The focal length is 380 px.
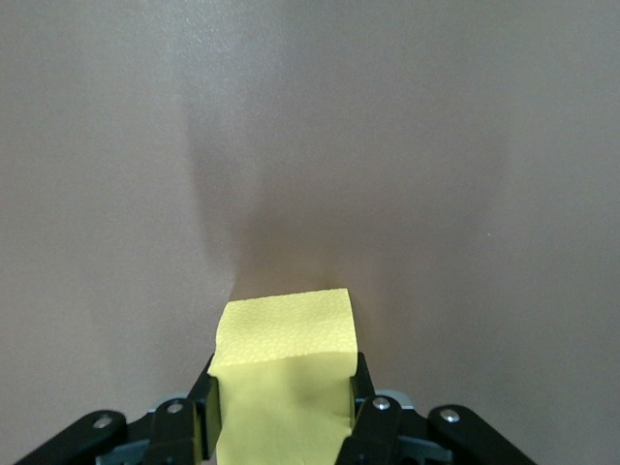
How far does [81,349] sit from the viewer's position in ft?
0.629

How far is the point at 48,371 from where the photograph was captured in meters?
0.194

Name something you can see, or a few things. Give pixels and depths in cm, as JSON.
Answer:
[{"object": "yellow block", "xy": [285, 372], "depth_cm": 12.8}]

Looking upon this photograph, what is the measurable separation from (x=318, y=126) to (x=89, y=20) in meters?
0.106

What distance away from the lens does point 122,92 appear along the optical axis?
0.538 feet

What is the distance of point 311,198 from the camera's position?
0.178 metres

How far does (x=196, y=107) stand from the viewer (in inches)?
6.55

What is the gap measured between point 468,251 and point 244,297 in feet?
0.375

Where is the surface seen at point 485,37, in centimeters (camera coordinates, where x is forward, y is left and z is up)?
(16.2, -7.6, 8.6)

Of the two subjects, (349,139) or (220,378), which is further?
(349,139)

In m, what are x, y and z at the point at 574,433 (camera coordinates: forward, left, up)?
(0.215, -0.152, -0.116)

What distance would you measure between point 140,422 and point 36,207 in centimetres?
12.1

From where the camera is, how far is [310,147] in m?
0.172

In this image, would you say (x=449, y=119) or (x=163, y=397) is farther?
(x=163, y=397)

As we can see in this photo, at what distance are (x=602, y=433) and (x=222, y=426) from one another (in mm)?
221

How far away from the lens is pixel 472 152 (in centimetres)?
17.4

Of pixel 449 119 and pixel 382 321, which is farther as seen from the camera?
pixel 382 321

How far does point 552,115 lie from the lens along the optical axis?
171 millimetres
